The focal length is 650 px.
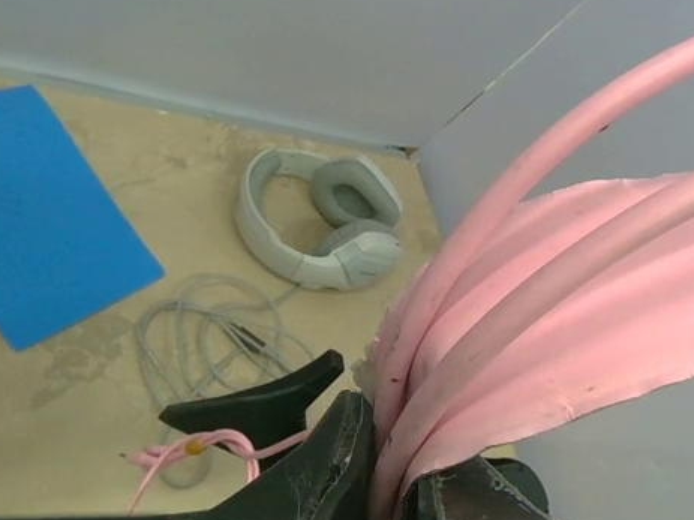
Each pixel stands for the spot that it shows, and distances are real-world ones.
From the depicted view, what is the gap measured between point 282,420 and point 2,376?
0.838ft

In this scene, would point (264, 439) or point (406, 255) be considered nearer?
point (264, 439)

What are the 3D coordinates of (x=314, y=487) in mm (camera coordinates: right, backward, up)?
(-4, -87, -31)

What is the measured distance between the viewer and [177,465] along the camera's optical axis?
1.959 ft

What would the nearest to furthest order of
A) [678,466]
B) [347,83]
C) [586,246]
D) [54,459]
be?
[586,246] → [54,459] → [678,466] → [347,83]

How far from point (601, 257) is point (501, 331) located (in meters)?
0.018

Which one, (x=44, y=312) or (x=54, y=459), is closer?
(x=54, y=459)

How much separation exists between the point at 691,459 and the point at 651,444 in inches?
2.00

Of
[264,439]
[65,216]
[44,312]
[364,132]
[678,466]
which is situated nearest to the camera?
[264,439]

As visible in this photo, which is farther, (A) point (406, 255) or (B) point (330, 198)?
(A) point (406, 255)

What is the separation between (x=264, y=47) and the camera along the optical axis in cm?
77.3

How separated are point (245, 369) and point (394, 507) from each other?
60.1cm

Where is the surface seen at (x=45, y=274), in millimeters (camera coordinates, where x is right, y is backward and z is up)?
(-265, -611, -14)

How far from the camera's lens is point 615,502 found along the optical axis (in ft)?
2.489

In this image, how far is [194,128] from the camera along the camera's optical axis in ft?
2.623

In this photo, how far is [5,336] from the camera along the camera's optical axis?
569 millimetres

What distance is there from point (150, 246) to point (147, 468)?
0.743 ft

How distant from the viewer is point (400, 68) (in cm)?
87.0

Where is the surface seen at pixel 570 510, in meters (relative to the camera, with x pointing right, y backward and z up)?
(0.296, -0.807, -0.332)

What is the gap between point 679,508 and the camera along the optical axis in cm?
69.4

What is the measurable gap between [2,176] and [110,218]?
3.77 inches

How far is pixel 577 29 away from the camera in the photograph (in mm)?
843

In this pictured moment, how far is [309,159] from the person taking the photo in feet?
2.757
